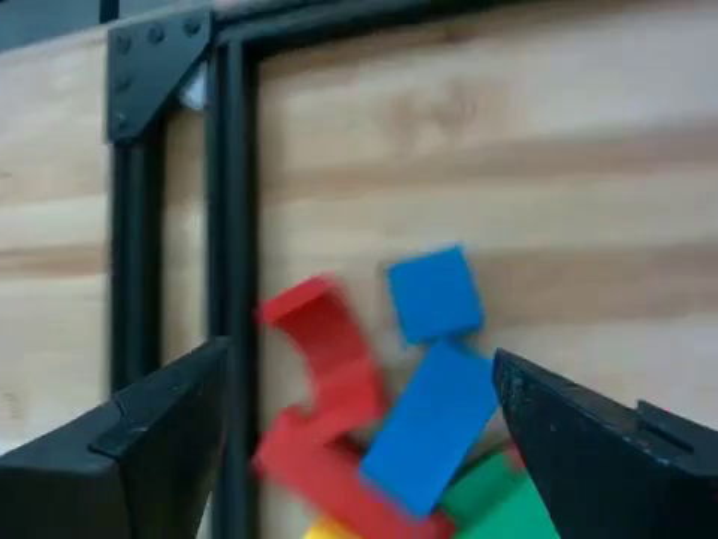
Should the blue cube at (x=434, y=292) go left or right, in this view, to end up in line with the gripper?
left
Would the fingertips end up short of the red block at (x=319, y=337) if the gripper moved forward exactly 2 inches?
yes
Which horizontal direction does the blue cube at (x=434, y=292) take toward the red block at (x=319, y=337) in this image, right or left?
left
